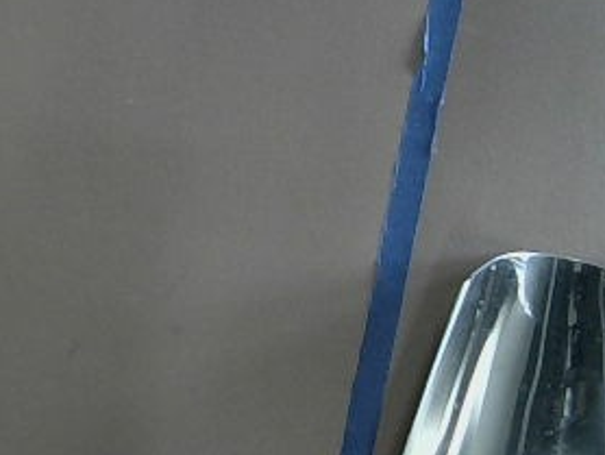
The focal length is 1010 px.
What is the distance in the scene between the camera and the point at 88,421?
1.013 feet

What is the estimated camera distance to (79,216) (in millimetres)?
308

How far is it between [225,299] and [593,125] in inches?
4.91

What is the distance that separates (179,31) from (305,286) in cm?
8.8

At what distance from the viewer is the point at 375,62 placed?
313 mm

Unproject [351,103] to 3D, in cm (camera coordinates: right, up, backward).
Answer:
(1.5, 3.8, -31.3)

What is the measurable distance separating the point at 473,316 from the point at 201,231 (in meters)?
0.086

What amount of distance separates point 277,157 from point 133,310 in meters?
0.065

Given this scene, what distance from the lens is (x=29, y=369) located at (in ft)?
1.008

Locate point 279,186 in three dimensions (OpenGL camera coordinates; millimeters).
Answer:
(-7, 13, -312)

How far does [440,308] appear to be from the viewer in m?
0.316

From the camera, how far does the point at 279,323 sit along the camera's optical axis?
1.026 ft

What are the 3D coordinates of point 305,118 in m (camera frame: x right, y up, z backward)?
(0.001, 0.034, -0.312)

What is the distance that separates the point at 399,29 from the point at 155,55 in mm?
75

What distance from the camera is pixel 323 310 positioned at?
1.029 ft

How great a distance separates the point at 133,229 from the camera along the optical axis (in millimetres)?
309

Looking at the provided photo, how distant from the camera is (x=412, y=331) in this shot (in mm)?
316

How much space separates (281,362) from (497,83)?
108 mm
